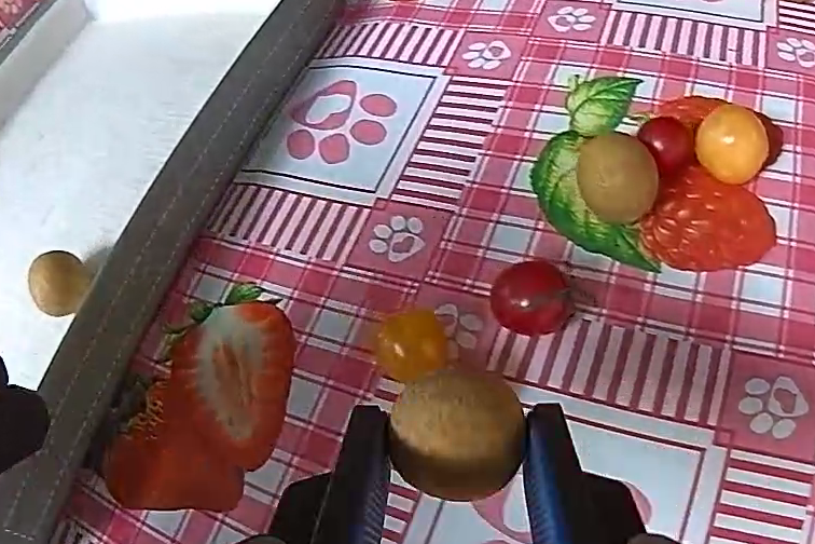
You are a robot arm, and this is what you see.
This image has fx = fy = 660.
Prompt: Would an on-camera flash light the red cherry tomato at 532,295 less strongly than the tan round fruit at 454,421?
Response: yes

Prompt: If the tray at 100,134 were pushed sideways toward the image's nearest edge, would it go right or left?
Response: left

